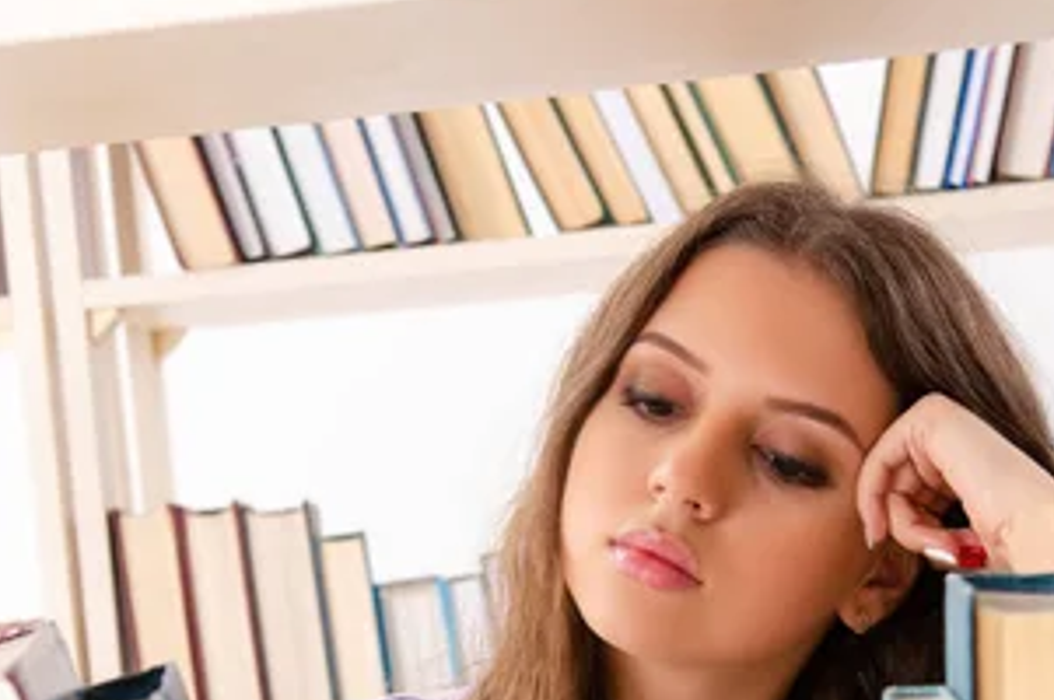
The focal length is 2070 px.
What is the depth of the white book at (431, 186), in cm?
203.3
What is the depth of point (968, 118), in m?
1.976
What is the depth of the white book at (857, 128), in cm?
281.4
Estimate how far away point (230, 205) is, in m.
2.033
